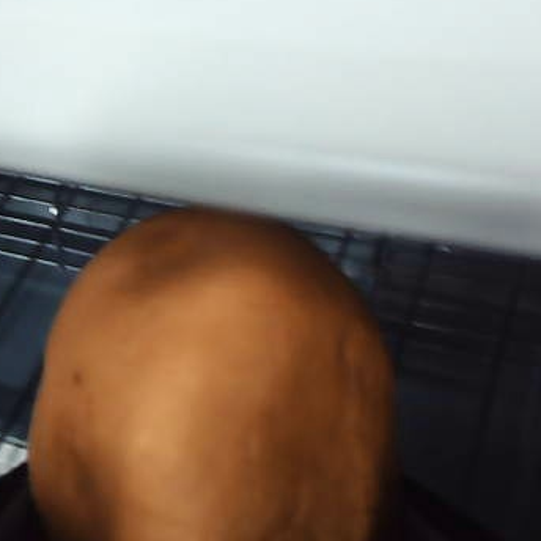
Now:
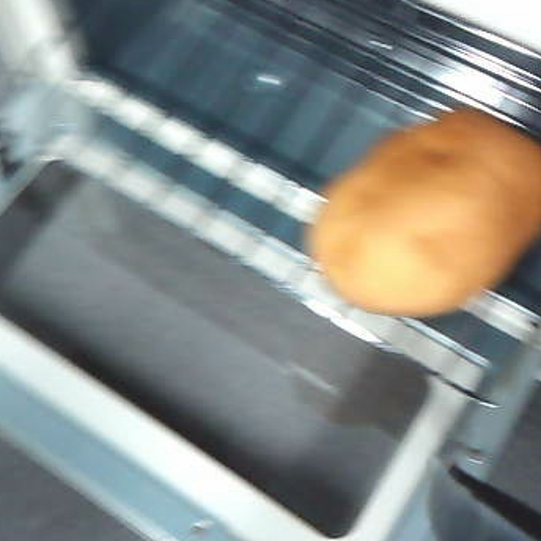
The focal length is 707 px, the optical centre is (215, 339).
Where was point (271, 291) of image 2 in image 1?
out of view
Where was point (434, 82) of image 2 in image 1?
hidden
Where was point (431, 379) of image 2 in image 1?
out of view
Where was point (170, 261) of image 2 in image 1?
out of view
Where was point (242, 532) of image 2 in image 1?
out of view
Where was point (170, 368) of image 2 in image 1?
out of view
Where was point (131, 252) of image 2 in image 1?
out of view
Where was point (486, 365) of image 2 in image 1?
out of view
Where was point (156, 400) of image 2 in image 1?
out of view
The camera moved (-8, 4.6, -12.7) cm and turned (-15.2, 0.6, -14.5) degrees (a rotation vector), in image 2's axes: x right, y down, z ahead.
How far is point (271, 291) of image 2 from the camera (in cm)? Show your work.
Match in image 1: out of view, so can't triangulate
Depth ≈ 35.9 cm
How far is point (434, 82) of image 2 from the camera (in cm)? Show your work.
Match in image 1: hidden, so can't triangulate
Depth ≈ 34.7 cm
